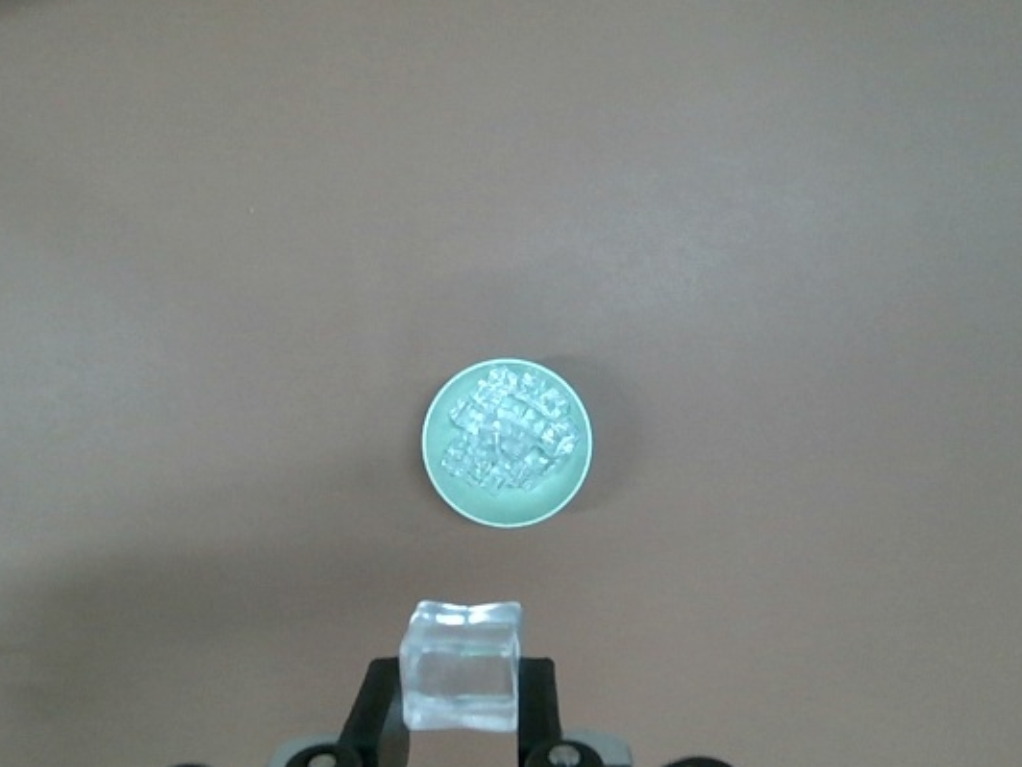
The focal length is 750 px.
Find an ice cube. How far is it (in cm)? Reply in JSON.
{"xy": [462, 668], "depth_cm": 15.0}
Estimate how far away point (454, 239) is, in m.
0.625
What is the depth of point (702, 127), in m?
0.603
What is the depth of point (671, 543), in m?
0.643
